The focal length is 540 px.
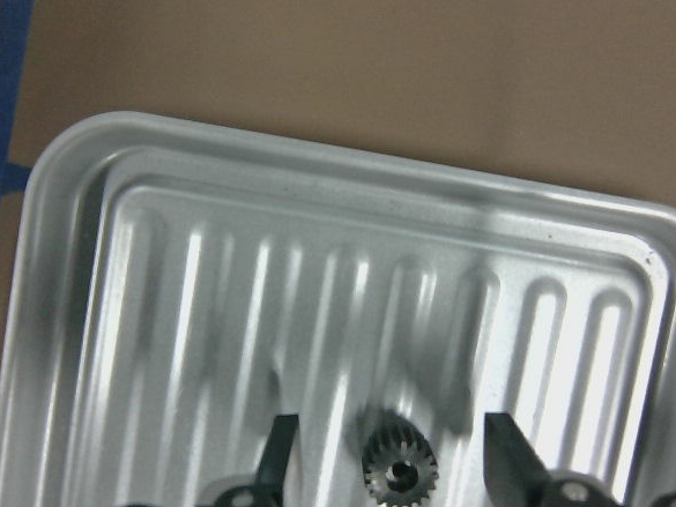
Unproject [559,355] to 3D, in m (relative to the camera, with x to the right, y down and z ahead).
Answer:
(0.070, 0.032, 0.168)

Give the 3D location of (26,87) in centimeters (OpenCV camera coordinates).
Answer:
(-9.4, -5.0, 16.4)

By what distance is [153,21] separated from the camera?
6.40 inches

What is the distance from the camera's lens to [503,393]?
6.65 inches

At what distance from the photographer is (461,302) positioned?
0.547 feet

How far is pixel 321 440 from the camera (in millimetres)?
170

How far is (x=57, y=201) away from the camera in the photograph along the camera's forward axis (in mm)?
161

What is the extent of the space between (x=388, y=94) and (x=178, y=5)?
0.07 meters

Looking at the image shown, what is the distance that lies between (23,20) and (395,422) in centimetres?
16.8

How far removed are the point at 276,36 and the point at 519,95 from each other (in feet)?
0.25

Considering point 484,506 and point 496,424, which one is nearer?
point 496,424

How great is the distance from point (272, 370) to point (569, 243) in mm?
100

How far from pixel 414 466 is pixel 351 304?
5.1 centimetres

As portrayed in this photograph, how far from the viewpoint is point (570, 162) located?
0.17 meters

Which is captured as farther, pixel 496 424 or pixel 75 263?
pixel 75 263

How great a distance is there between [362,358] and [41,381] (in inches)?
3.93

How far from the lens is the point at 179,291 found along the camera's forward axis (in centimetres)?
16.7

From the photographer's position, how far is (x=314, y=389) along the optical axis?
169mm

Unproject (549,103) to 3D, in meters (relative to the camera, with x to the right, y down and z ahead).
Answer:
(0.065, -0.046, 0.164)

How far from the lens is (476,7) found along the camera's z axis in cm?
16.2

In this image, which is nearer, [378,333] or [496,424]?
[496,424]
